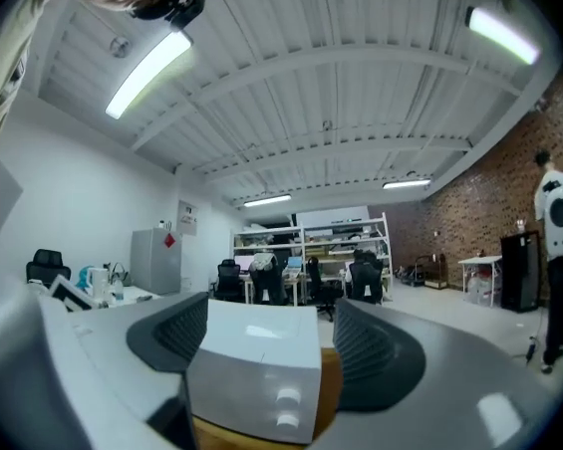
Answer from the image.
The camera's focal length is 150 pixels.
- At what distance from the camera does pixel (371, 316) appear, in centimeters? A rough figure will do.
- 6 cm
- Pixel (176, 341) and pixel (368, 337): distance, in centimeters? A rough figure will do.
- 9 cm
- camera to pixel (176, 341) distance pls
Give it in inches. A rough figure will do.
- 2 in
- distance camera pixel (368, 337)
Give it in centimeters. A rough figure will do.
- 6 cm
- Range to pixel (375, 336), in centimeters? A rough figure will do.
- 6 cm
